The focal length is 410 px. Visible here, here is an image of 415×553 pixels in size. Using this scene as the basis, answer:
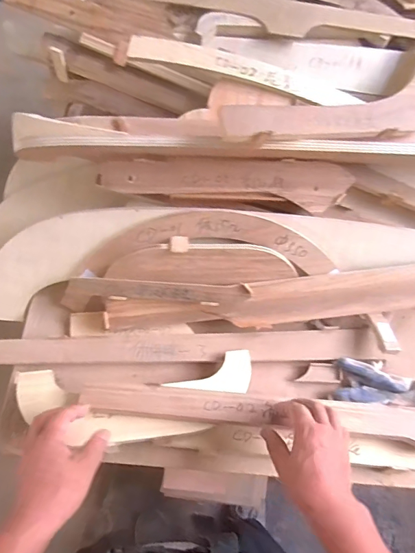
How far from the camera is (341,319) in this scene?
68.5 cm

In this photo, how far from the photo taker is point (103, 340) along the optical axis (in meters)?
0.650

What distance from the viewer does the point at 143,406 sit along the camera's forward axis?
0.564 m

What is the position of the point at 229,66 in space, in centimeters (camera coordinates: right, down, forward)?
(3.2, -30.9, 63.5)

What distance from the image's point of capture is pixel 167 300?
634 mm

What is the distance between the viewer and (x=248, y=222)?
2.090ft

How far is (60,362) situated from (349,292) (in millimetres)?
469

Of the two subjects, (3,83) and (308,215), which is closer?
(308,215)

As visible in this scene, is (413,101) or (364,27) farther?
(364,27)

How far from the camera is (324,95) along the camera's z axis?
0.664 m

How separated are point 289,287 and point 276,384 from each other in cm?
16.0

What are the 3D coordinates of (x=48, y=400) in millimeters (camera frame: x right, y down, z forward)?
(-231, 180, 585)

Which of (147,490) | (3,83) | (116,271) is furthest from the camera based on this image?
(3,83)

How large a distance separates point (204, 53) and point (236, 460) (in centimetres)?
60.2

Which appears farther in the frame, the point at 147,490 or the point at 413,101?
the point at 147,490

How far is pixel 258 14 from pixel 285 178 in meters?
0.296

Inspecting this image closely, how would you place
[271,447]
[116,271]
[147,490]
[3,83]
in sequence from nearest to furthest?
[271,447]
[116,271]
[147,490]
[3,83]

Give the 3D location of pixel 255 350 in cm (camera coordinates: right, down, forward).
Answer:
(7.9, 12.3, 67.8)

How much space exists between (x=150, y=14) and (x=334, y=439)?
680 mm

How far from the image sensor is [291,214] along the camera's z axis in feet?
2.170

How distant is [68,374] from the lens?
0.652 metres

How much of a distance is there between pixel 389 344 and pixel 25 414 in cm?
54.7

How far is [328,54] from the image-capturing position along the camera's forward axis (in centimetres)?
73.7
